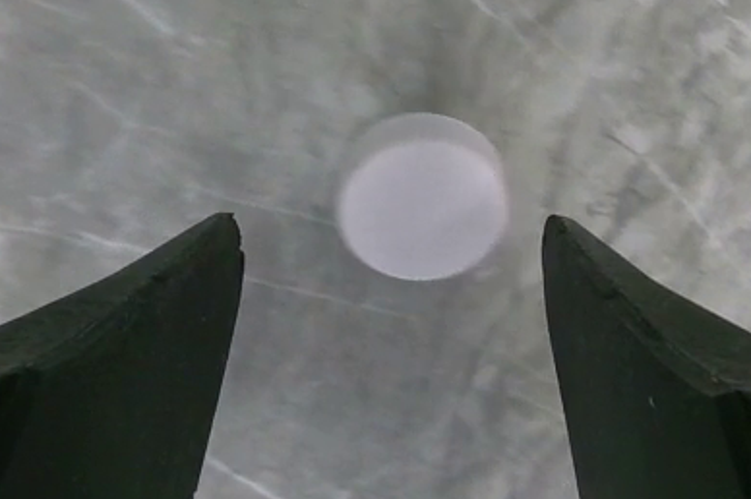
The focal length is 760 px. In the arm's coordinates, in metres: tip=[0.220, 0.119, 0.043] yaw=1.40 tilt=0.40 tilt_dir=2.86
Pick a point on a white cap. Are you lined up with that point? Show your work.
White cap: at (424, 192)
Going straight down, the gripper lands at: (387, 178)
Offset right in the picture: about 0.008 m
Offset up in the picture: about -0.004 m
Picture right, in the arm's axes = (cos(yaw), sin(yaw)) = (cos(1.40), sin(1.40)) = (0.170, 0.985)
Picture up, in the arm's axes = (-sin(yaw), cos(yaw)) = (-0.985, 0.170)
Move = offset right * picture right + offset up * picture up = 0.008 * (0.170, 0.985) + (-0.004) * (-0.985, 0.170) = (0.005, 0.007) m
Target = tip + move = (0.220, 0.119) + (0.005, 0.007) = (0.225, 0.126) m
Distance to move = sqrt(0.005^2 + 0.007^2) = 0.009 m
Lined up (within 0.02 m)? 0.009 < 0.02, so yes
